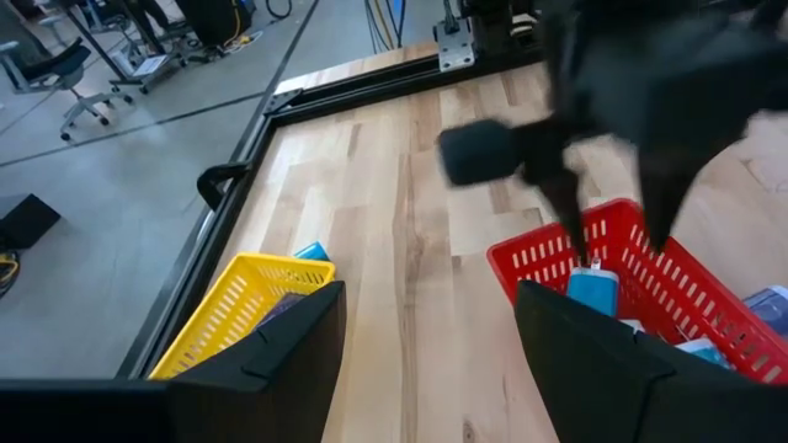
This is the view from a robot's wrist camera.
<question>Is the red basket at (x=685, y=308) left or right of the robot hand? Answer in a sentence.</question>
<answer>The answer is right.</answer>
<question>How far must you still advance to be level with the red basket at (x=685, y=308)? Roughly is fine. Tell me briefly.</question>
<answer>Approx. 12 cm.</answer>
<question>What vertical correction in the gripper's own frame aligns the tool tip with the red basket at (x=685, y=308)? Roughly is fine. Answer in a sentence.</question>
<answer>Shift 8 cm down.</answer>
